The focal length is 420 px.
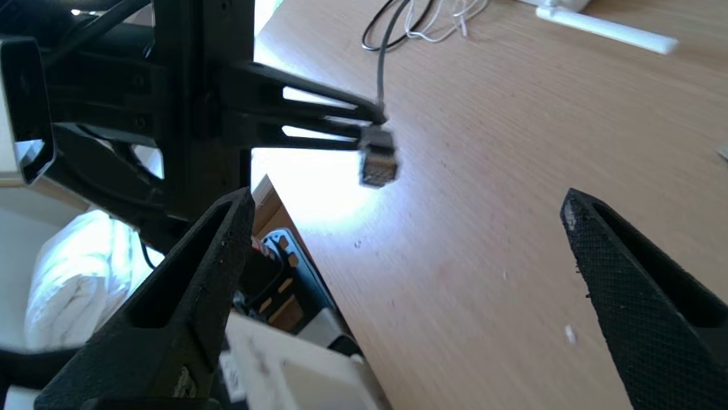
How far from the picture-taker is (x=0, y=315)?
160.6 cm

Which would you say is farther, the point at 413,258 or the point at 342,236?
the point at 342,236

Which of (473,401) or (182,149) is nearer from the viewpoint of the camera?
(182,149)

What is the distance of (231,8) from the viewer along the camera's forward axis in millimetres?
191

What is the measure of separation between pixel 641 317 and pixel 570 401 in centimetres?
30.3

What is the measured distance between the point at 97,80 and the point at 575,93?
42.3 centimetres

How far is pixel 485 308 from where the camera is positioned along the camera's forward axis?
0.401 metres

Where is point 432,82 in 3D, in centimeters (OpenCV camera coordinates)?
(9.3, -16.6, 57.3)

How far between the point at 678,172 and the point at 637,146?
0.043m

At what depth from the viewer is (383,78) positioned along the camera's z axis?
64.9 centimetres

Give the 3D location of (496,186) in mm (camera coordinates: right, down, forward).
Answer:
(142, -20, 448)

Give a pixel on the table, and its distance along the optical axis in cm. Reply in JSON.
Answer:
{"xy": [477, 285], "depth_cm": 41.5}

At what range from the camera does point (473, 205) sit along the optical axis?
1.491 ft

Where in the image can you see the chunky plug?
[378, 160]

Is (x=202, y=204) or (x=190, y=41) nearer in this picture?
(x=190, y=41)

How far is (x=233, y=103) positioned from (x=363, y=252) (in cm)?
35.3

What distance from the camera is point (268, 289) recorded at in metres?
0.648

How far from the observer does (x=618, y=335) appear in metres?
0.088

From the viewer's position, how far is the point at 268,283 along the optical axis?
64.6 centimetres
